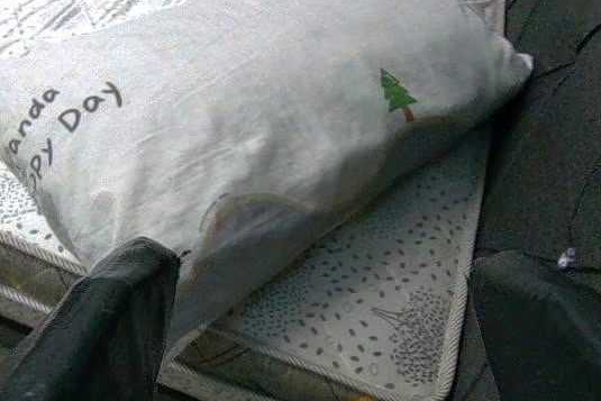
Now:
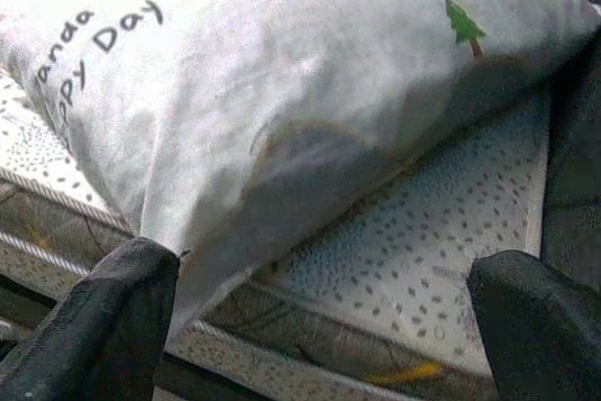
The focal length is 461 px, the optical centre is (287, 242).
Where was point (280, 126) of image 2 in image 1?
[227, 203]
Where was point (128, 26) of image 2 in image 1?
[90, 108]
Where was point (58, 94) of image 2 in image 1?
[29, 167]
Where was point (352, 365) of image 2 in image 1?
[300, 397]
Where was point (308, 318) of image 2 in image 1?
[260, 358]
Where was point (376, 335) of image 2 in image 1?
[319, 373]
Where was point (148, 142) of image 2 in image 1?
[110, 220]
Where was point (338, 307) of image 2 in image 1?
[286, 348]
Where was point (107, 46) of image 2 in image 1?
[71, 126]
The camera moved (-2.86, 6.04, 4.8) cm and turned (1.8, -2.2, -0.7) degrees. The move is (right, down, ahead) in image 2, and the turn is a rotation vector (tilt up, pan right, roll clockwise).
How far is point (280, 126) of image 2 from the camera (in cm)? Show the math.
Match in image 1: (227, 203)
Lens distortion: small
Without the rotation = (227, 203) rotated by (-1.8, 2.2, 0.7) degrees = (245, 217)
Parallax in y = 217 - 126 = 91 px
Pixels from centre = 217 - 242 = -25 px
Depth = (focal length * move down - pixels from centre * move ahead) / parallax = (461 * 6.04 - (-25) * 4.8) / 91 = (2784.44 - (-120)) / 91 = 2904.44 / 91 = 31.9 cm
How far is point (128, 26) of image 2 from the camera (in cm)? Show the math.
Match in image 1: (90, 108)
Lens distortion: small
Without the rotation = (90, 108) rotated by (-1.8, 2.2, 0.7) degrees = (114, 123)
Parallax in y = 123 - 26 = 97 px
Pixels from centre = 123 - 242 = -119 px
Depth = (focal length * move down - pixels from centre * move ahead) / parallax = (461 * 6.04 - (-119) * 4.8) / 97 = (2784.44 - (-571.2)) / 97 = 3355.64 / 97 = 34.6 cm
